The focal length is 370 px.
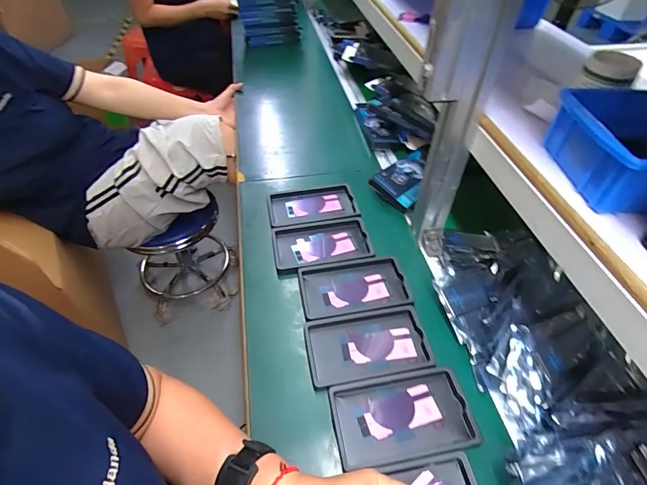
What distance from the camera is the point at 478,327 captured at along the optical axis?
1.634 ft

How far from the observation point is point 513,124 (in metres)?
0.477

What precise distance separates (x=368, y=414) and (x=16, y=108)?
878 mm

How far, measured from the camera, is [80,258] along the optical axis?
112.4 cm

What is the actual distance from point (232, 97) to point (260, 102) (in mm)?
83

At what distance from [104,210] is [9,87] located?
0.297 metres

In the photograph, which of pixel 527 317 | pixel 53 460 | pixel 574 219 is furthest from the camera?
pixel 527 317

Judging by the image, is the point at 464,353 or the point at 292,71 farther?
the point at 292,71

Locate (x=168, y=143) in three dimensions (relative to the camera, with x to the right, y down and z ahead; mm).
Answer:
(-364, -231, 863)

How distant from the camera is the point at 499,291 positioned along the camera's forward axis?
0.508 metres

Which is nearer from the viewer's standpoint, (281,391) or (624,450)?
(624,450)

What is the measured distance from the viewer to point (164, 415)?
37.5 cm

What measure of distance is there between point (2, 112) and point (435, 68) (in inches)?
32.68

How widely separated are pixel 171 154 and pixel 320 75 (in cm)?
51.5

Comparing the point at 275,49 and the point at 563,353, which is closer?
the point at 563,353

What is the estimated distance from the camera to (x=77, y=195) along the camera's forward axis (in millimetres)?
893

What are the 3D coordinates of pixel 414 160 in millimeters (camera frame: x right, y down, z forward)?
(180, -162, 729)

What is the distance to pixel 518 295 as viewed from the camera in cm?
49.5

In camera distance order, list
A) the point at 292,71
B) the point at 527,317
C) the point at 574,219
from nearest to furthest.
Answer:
the point at 574,219 → the point at 527,317 → the point at 292,71

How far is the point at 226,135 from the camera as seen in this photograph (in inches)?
36.82

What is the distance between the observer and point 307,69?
115.5 centimetres

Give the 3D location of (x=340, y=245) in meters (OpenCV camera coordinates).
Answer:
(0.029, 0.004, 0.614)

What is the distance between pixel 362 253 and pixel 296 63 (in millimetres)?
840
